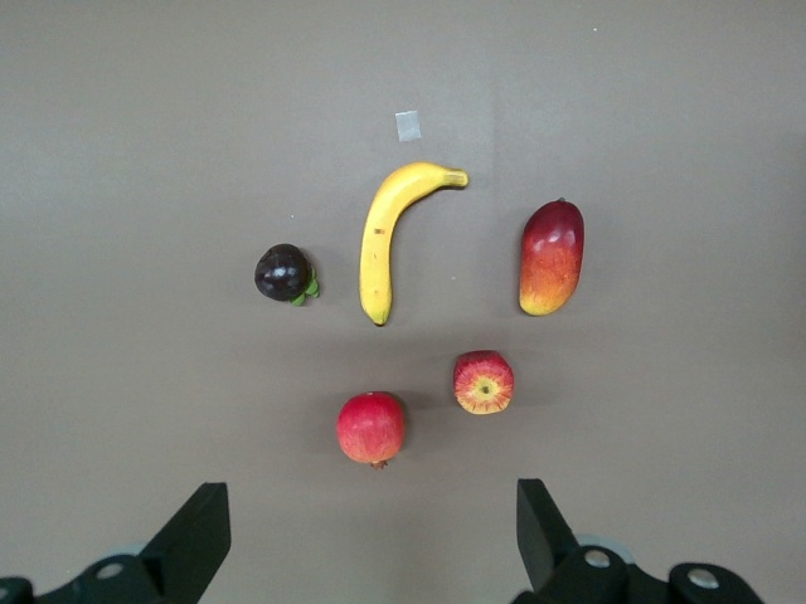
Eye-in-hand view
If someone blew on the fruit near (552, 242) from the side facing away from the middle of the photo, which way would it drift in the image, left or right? Left.
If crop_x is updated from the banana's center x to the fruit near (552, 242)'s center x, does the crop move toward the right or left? Right.
